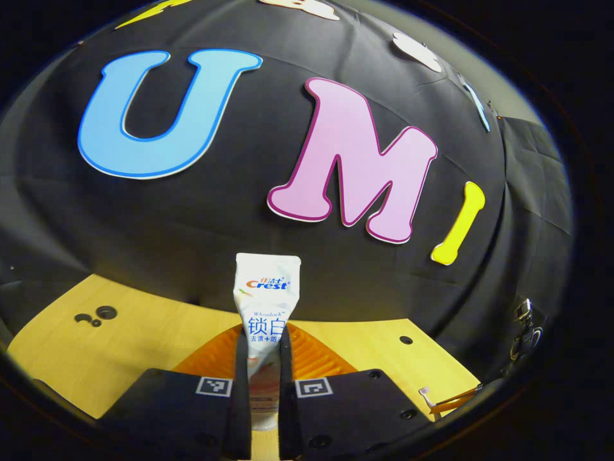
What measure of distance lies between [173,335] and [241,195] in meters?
0.345

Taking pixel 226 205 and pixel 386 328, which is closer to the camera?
pixel 226 205

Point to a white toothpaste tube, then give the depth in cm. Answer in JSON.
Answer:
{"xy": [267, 288], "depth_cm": 12.9}

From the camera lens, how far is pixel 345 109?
11.87 inches

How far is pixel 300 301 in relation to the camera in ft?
1.485

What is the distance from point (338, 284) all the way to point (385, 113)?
425 millimetres

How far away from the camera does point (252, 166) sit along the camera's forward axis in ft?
0.977

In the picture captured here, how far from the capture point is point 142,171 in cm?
23.6

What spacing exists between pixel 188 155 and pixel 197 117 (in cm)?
7.3

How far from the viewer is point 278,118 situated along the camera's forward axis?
11.03 inches

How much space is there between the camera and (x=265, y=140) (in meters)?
0.288

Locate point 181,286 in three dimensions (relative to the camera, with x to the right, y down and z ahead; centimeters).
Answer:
(-26.7, 14.0, 36.9)

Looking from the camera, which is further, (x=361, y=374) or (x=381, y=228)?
(x=381, y=228)

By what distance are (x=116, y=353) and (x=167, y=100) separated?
0.501m

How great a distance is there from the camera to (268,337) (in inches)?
4.31

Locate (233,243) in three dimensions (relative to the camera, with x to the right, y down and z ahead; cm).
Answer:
(-12.9, 2.6, 34.3)

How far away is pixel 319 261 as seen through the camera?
40.4 centimetres

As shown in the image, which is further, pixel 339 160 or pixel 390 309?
pixel 390 309

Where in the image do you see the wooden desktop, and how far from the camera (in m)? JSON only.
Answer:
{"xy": [126, 346], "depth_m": 0.201}
